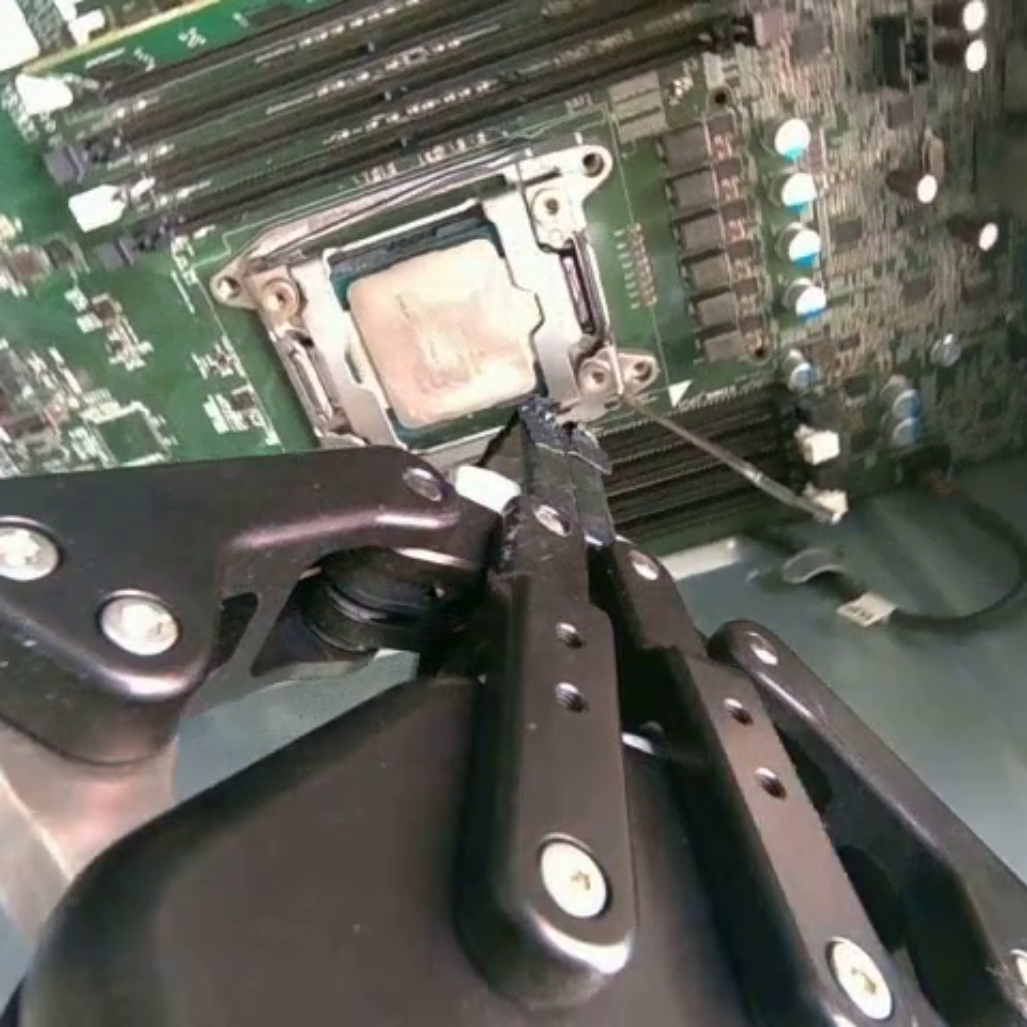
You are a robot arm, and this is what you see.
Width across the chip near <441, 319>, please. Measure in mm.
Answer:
45 millimeters
